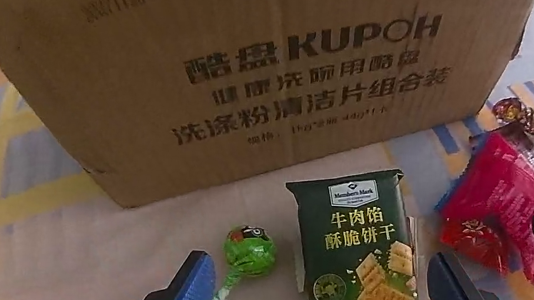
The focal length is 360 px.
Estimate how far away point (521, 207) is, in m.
0.15
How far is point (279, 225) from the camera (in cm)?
18.2
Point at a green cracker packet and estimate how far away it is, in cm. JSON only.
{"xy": [359, 260], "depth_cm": 14.5}
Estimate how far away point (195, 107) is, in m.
0.14
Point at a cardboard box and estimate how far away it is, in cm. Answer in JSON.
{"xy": [212, 16], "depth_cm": 10.4}
